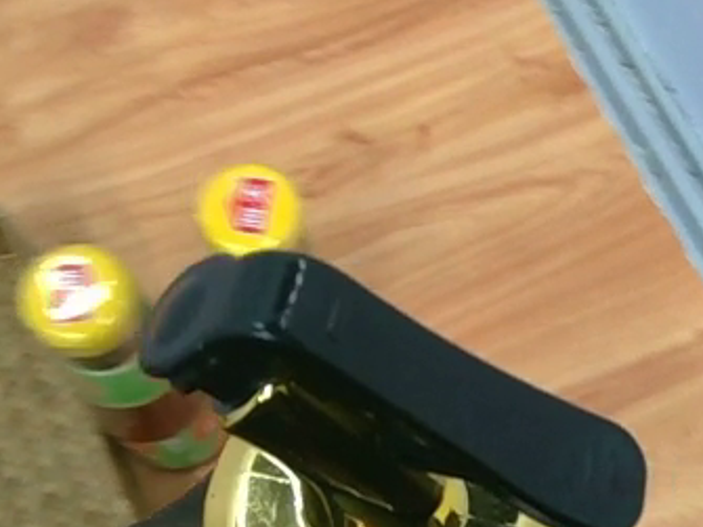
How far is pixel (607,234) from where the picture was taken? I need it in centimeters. 48.8 cm
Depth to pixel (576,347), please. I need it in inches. 18.3 in
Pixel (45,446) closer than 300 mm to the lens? no
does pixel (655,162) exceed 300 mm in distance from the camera yes
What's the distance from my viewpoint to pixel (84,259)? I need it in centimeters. 27.8 cm
